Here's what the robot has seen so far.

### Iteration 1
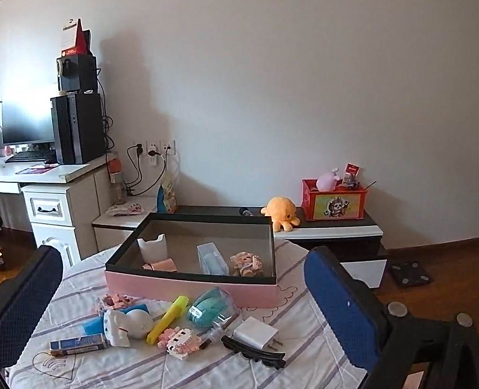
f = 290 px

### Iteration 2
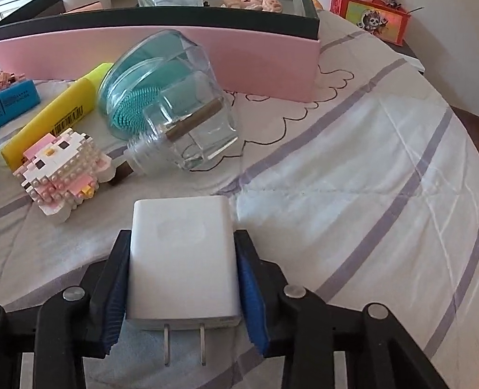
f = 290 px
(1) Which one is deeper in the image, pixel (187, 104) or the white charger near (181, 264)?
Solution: pixel (187, 104)
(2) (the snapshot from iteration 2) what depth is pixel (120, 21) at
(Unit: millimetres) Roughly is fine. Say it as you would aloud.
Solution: one hundred fifty-four millimetres
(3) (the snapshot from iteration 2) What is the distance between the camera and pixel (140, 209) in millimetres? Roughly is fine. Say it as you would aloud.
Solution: one hundred nine millimetres
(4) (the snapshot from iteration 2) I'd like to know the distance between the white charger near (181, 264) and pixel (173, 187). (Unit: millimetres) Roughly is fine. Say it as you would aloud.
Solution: fifty-three millimetres
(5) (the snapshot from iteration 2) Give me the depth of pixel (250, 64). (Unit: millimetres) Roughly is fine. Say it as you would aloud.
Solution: one hundred seventy-one millimetres
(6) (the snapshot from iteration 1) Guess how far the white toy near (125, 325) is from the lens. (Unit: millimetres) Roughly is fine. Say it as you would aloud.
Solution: three hundred thirty-three millimetres
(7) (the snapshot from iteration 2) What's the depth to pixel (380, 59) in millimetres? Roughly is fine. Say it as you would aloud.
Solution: two hundred thirty-five millimetres
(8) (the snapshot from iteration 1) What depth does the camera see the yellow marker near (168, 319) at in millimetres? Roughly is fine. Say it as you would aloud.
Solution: three hundred eighty-one millimetres
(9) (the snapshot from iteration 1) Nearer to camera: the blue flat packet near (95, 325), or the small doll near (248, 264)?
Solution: the blue flat packet
